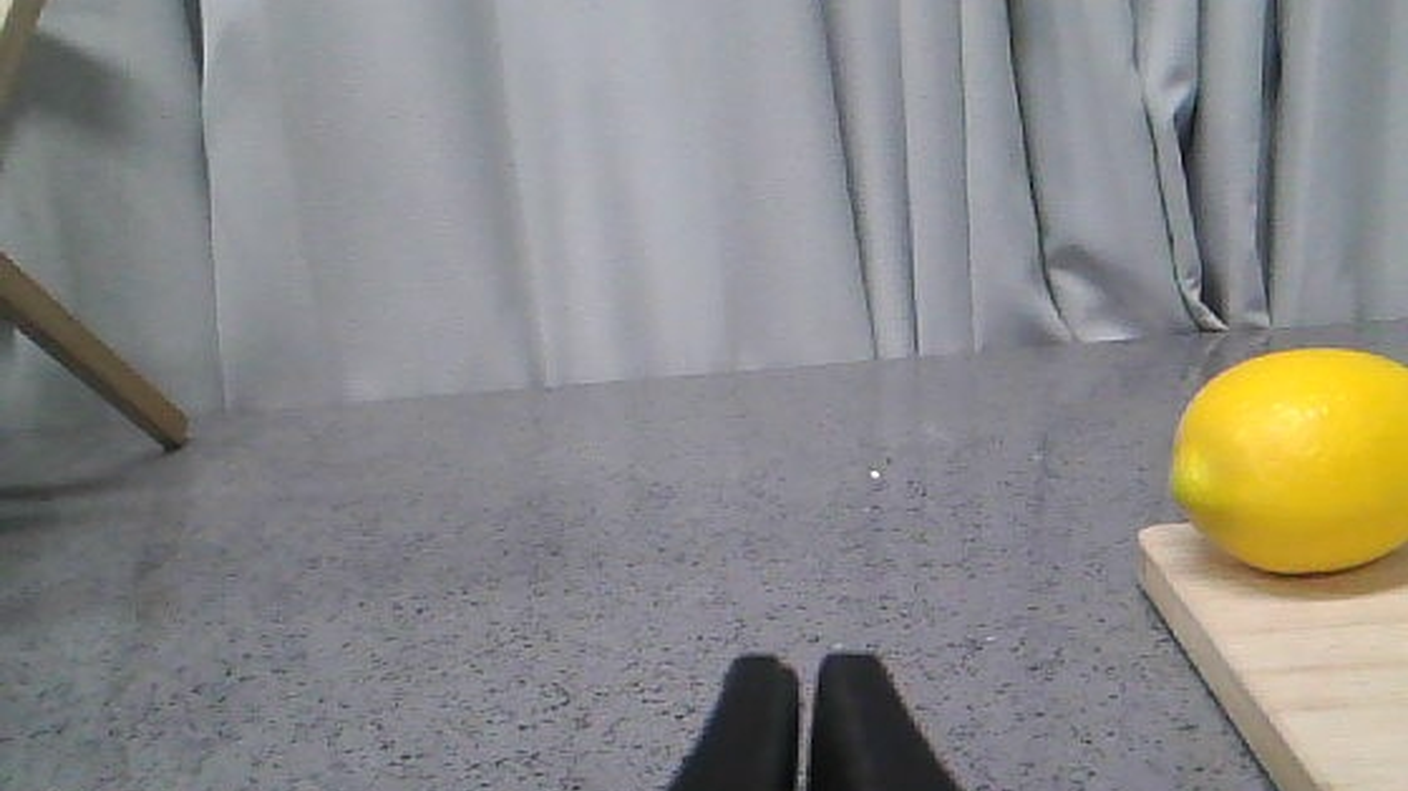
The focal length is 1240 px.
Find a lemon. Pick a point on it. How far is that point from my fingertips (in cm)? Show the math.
Where the fingertips would meet: at (803, 743), depth ≈ 11.6 cm
Lemon: at (1318, 454), depth ≈ 34.0 cm
Forward = object depth - fingertip depth = 34.0 - 11.6 = 22.4 cm
Right of the fingertips ≈ 14.0 cm
Down from the fingertips ≈ -1.5 cm
Distance = √(forward² + right² + down²) = √(22.4² + 14.0² + (-1.5)²) = 26.5 cm
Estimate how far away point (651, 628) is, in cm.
41.4
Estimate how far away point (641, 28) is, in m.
0.693
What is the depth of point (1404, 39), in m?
0.721
